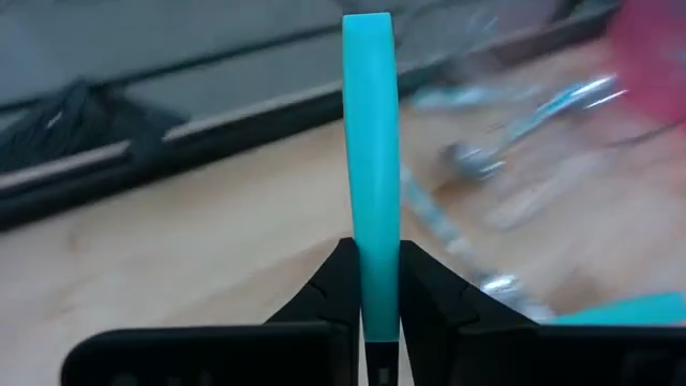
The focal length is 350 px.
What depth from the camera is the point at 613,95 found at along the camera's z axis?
0.36 meters

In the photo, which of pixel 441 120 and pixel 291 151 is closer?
pixel 291 151

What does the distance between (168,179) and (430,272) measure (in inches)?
8.52

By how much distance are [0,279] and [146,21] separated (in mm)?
278

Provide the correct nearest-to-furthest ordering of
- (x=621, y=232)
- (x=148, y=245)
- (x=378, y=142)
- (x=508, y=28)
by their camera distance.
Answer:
(x=378, y=142)
(x=148, y=245)
(x=621, y=232)
(x=508, y=28)

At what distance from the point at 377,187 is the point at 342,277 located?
0.02m

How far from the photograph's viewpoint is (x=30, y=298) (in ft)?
0.62

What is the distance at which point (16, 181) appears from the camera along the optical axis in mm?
207

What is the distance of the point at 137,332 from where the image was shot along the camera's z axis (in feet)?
0.12

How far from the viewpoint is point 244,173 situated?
0.824ft

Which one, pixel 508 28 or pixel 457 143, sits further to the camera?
pixel 508 28

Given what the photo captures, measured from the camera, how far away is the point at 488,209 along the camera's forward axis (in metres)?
0.26

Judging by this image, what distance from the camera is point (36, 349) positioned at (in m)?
0.18

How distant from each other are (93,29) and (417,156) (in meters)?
0.34

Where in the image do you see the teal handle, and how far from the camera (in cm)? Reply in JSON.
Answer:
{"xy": [369, 150], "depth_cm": 8.7}

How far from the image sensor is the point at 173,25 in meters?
0.35

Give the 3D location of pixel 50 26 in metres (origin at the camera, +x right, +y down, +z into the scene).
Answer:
(-0.286, -0.165, 0.333)

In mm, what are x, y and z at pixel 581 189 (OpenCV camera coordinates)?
(192, -6, 281)
